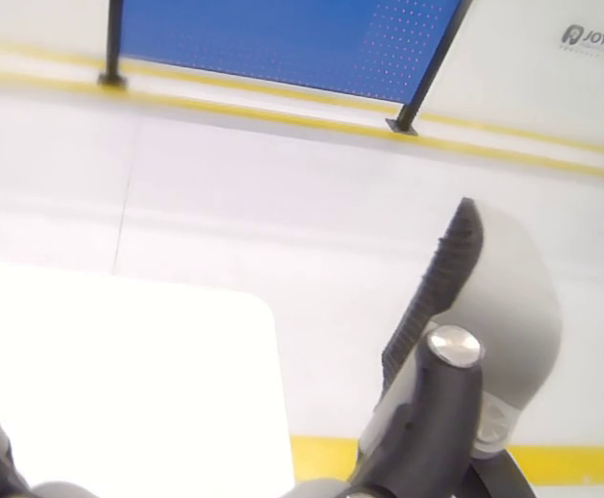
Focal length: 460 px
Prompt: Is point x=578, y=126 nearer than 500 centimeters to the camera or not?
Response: Yep.

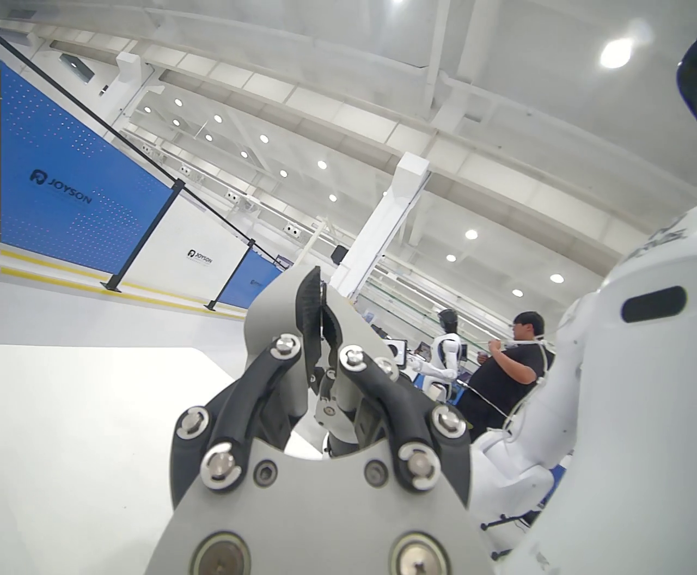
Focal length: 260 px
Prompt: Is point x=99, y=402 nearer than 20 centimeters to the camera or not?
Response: Nope.

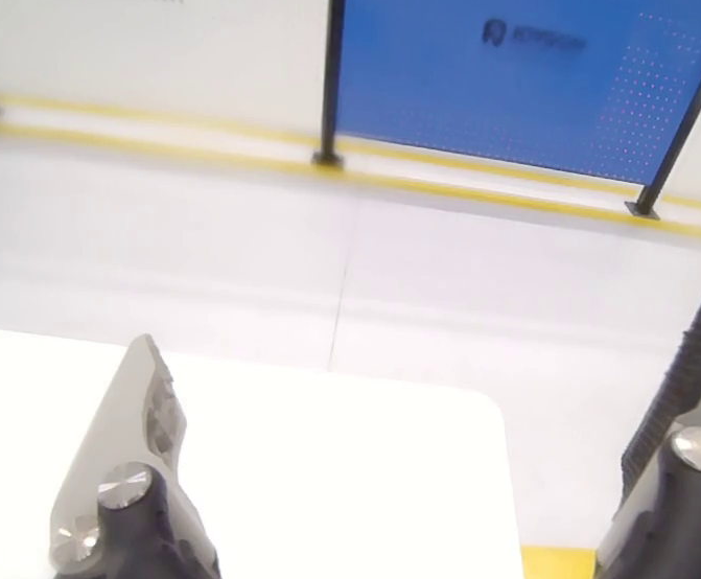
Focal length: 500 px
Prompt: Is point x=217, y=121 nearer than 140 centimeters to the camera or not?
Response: Nope.

